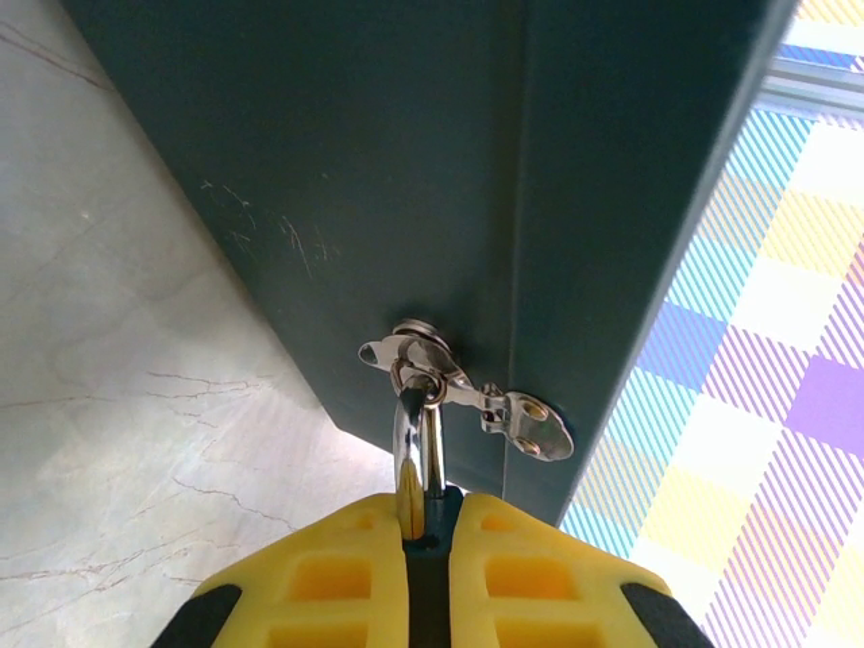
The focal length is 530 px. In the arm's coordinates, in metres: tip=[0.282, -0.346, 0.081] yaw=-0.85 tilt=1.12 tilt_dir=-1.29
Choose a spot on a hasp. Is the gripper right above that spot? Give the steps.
Hasp: pixel (466, 393)
Where the gripper would land: (176, 392)
Offset right in the image ≈ 0.021 m
Offset up in the image ≈ 0.012 m
Image right, in the arm's axes = (cos(yaw), sin(yaw)) = (cos(-0.85), sin(-0.85)) = (0.660, -0.751)
Image up, in the arm's axes = (-sin(yaw), cos(yaw)) = (0.751, 0.660)
Move = offset right × image right + offset up × image up = 0.021 × (0.660, -0.751) + 0.012 × (0.751, 0.660) = (0.023, -0.008) m
New position = tip + move = (0.282, -0.346) + (0.023, -0.008) = (0.305, -0.354) m
Distance to move = √(0.023² + (-0.008)²) = 0.024 m
Lined up (within 0.02 m)? 0.024 ≥ 0.02, so no
